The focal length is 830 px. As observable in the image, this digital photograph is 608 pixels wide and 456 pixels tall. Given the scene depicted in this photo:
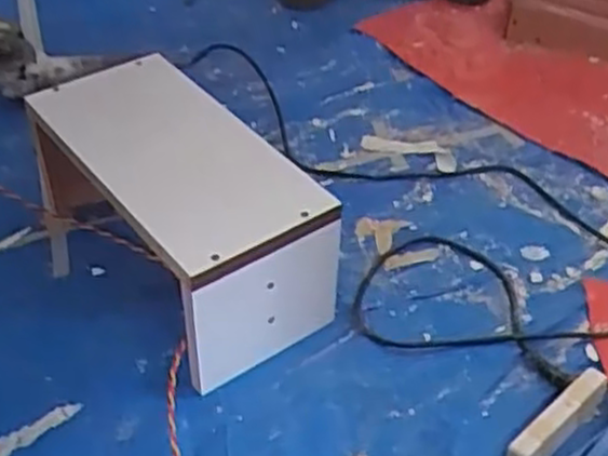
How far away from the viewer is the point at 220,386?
87.9 cm

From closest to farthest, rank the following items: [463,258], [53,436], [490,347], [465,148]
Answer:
[53,436], [490,347], [463,258], [465,148]

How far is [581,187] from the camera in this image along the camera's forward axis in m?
1.118

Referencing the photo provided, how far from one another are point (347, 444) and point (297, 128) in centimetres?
49.7

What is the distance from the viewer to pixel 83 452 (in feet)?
2.655

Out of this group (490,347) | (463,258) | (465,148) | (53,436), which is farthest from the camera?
(465,148)

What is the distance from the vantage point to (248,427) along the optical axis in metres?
0.829

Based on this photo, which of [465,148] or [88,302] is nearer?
[88,302]

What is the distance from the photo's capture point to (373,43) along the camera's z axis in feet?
4.328

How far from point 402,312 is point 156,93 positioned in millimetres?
388

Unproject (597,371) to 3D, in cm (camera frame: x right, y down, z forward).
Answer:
(30.7, 14.9, 86.5)

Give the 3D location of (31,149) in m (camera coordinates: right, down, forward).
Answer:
(-0.356, -0.102, 1.090)

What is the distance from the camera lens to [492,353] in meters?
0.907

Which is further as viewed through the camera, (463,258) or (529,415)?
(463,258)

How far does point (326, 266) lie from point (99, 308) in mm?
272

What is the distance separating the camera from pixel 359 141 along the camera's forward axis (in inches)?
45.48

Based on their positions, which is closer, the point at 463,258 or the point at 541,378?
the point at 541,378

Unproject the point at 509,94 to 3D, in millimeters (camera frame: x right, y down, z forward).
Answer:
(325, -211, 1310)

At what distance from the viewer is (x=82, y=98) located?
0.991 m

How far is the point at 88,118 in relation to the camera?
99.0 centimetres

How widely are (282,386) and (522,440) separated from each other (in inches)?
9.58

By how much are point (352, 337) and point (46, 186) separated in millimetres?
450

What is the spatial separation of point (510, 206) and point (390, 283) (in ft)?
0.727
